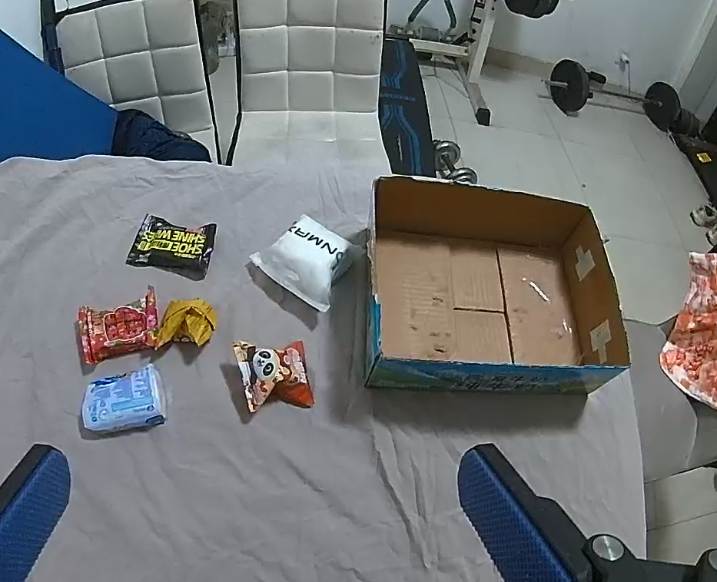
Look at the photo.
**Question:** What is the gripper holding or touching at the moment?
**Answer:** The gripper isn't visibly holding or touching anything.

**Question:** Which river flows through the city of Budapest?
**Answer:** The Danube

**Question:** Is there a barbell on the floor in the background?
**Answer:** Yes, a barbell with black plates is lying on the floor.

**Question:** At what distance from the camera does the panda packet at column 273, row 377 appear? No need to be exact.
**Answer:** 0.52 metres

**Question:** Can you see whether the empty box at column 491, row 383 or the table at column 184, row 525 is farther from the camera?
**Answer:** the empty box

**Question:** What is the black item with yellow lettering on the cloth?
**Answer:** A packet of shoe wipes

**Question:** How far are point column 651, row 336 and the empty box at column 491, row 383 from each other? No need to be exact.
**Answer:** 0.79 metres

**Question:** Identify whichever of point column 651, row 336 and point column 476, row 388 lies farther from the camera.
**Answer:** point column 651, row 336

